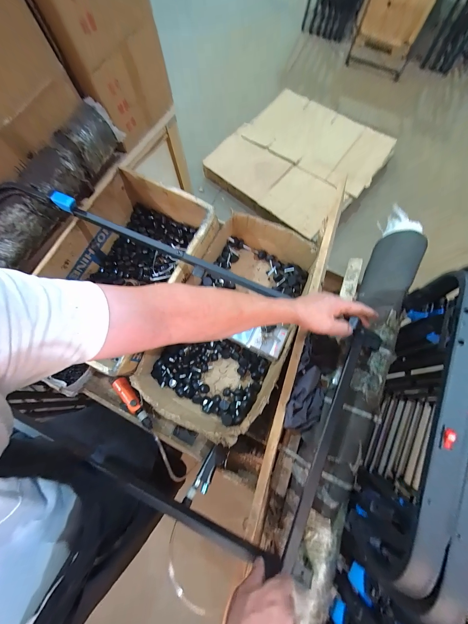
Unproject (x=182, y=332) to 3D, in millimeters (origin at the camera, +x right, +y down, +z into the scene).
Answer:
(-81, 33, 344)

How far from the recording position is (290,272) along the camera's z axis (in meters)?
0.73

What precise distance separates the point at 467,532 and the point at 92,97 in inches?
53.04

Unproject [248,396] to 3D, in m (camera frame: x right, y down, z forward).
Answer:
(0.040, 0.238, 0.623)

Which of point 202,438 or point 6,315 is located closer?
point 6,315

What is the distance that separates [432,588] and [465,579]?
43mm

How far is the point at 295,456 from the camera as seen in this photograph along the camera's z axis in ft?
1.58

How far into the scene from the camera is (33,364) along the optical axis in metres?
0.22

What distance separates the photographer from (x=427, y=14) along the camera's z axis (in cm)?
156.0

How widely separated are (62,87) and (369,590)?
1.47m

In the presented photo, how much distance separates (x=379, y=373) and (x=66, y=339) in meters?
0.57

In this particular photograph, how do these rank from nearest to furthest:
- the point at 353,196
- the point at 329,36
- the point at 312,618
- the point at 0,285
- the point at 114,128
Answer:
the point at 0,285 → the point at 312,618 → the point at 114,128 → the point at 353,196 → the point at 329,36

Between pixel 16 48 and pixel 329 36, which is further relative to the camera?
pixel 329 36

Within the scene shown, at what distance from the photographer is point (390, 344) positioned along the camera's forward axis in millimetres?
513

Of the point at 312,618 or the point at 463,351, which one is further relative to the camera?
the point at 312,618

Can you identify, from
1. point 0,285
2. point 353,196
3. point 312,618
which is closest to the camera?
point 0,285

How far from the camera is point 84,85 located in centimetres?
73.1

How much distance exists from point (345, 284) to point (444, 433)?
0.42 m

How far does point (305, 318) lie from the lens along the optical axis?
1.392 ft

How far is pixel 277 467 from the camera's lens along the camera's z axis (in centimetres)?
51.1

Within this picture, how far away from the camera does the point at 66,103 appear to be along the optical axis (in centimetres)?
69.9

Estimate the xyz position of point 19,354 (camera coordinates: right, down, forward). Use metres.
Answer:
(-0.197, 0.039, 0.202)

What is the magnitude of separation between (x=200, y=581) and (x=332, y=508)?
119.3 centimetres
